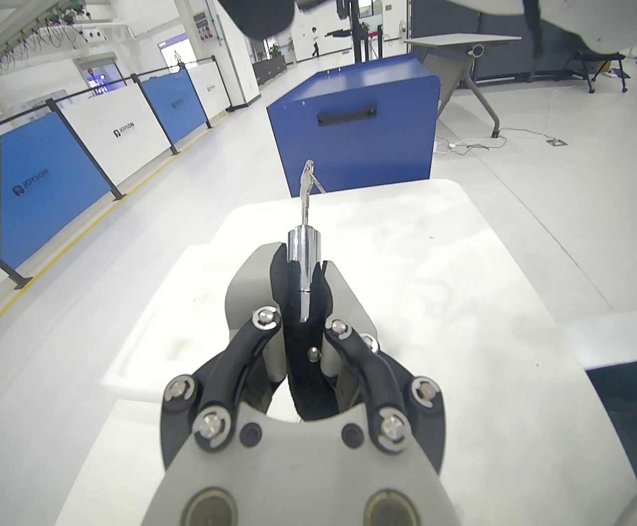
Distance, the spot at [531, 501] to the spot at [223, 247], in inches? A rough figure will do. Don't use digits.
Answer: twenty-two inches
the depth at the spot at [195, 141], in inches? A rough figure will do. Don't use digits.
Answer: one hundred sixty-seven inches
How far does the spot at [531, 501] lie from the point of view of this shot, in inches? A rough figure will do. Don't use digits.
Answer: seven inches
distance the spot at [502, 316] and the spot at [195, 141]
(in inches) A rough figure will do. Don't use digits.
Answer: two hundred one inches
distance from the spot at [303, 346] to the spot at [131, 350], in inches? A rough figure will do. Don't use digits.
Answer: fourteen inches
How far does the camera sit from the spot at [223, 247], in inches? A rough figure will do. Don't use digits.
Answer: twenty inches
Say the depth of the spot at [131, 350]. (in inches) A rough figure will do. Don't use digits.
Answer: thirteen inches
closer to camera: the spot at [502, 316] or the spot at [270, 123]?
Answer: the spot at [502, 316]
